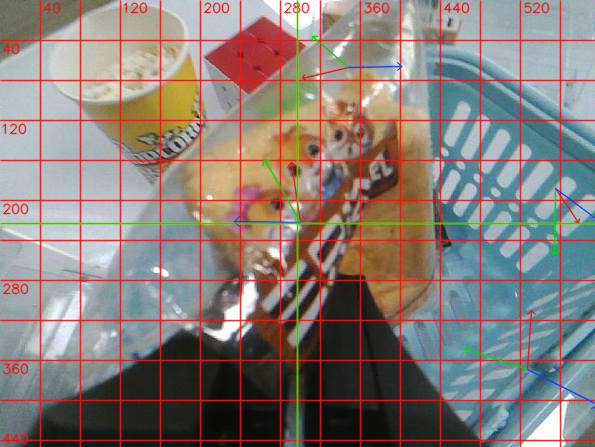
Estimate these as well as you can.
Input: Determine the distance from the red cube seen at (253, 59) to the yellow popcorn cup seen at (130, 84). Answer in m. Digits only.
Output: 0.134
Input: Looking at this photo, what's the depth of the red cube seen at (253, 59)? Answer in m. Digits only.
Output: 0.491
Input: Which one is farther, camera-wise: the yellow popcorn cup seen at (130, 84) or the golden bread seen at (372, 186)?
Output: yellow popcorn cup
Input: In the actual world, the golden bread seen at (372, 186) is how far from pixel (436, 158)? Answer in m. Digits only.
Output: 0.329
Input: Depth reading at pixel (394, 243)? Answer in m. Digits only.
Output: 0.137
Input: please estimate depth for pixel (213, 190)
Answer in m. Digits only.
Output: 0.097
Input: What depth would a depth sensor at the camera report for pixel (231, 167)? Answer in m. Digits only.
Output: 0.100
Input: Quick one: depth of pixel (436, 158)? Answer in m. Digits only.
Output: 0.426
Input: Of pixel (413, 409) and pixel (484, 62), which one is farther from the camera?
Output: pixel (484, 62)
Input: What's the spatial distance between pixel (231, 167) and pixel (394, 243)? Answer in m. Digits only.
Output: 0.060
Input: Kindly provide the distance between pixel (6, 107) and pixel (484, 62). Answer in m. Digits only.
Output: 0.598
